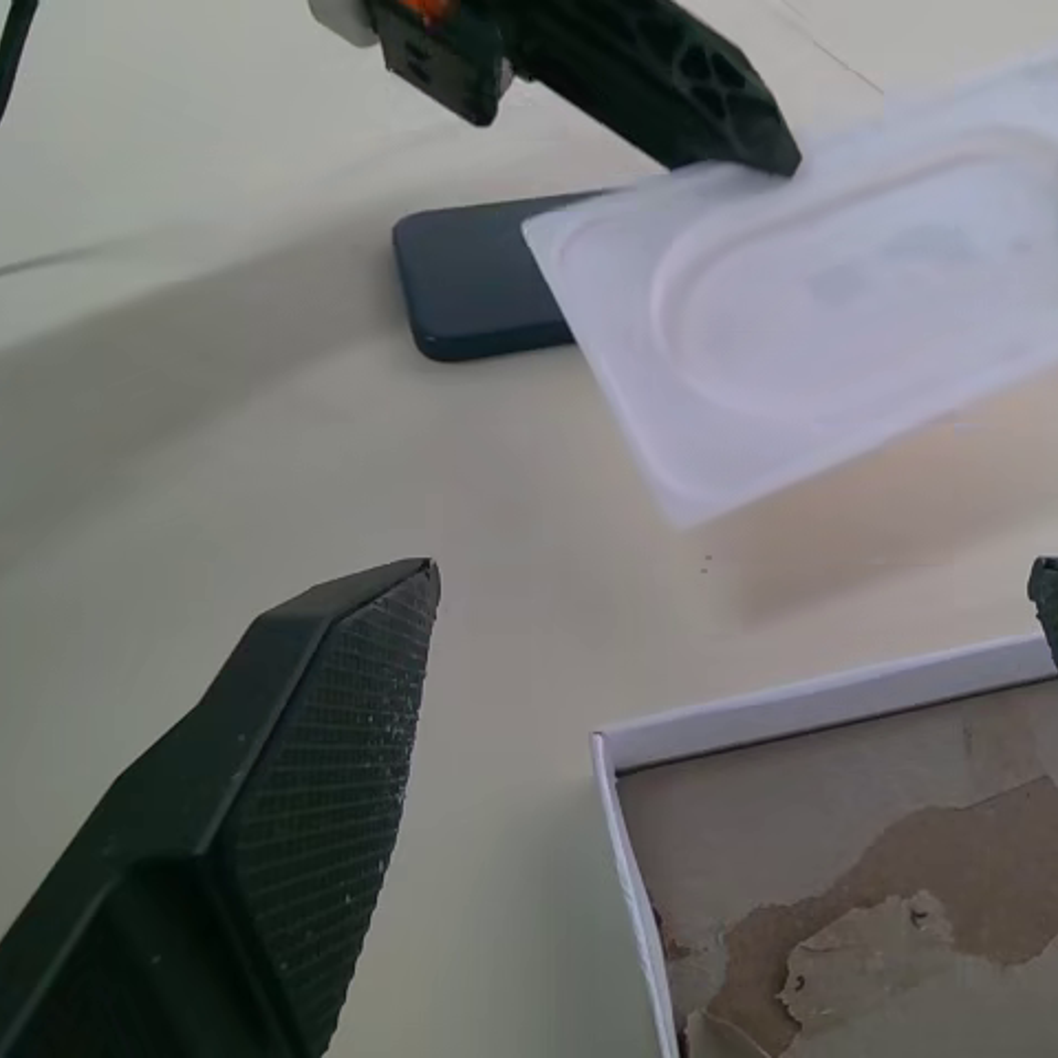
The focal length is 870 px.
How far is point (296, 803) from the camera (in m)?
0.064
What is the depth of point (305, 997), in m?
0.065
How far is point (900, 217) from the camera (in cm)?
22.5
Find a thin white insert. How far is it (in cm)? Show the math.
Location: (893, 276)
Edges: (835, 136), (953, 409)
Apparent size = √((953 - 835)² + (409 - 136)²) = 297 px
True size ≈ 7.9 cm
Distance = focal length × true size / apparent size = 870 × 7.9 / 297 = 23.1 cm
